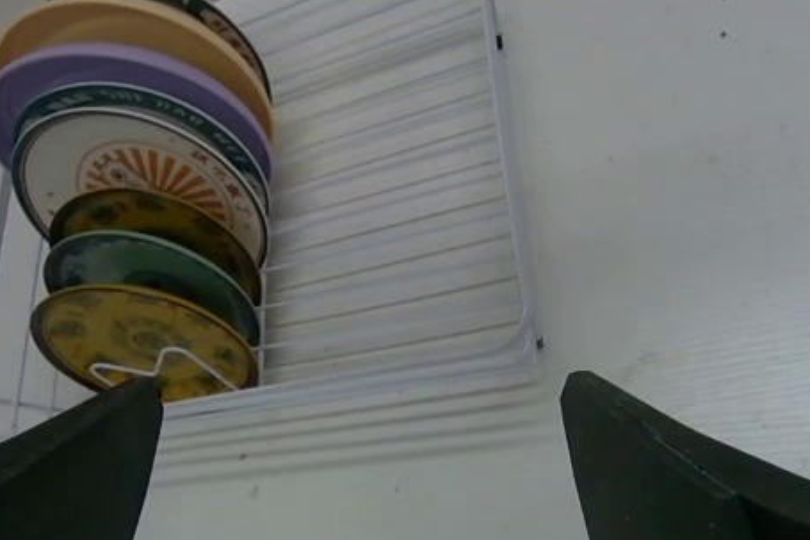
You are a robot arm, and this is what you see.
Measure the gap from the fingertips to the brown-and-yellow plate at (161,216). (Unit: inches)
14.0 inches

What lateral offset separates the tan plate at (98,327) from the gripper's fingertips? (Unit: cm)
17.8 centimeters left

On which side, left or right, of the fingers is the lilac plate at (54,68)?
Left

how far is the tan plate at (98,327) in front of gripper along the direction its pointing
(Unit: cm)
19.6 centimeters

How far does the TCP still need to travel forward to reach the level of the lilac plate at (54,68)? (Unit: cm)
29.6 centimeters

